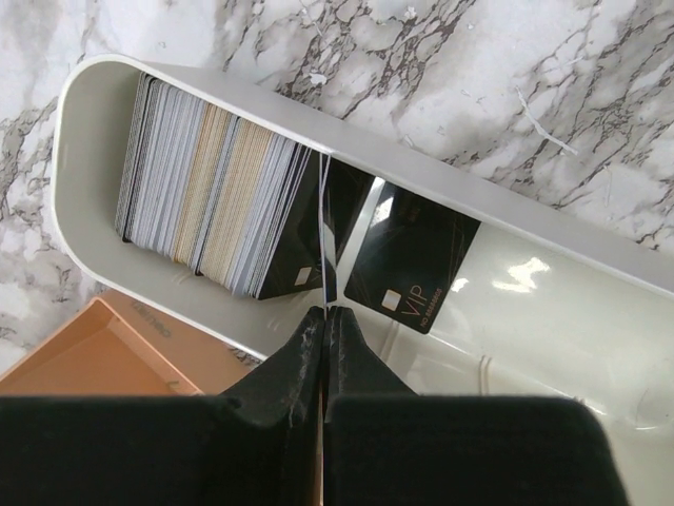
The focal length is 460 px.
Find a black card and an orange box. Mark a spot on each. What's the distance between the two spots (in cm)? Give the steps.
Black card: pixel (419, 234), depth ≈ 24.1 cm
Orange box: pixel (124, 350), depth ≈ 31.7 cm
Difference in the image plane ≈ 21.0 cm
Depth difference = 31.7 − 24.1 = 7.6 cm
Total distance = √(difference in the image plane² + depth difference²) = √(21.0² + 7.6²) = 22.3 cm
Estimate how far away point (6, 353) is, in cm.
37.1
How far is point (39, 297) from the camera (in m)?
0.340
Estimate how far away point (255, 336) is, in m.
0.210
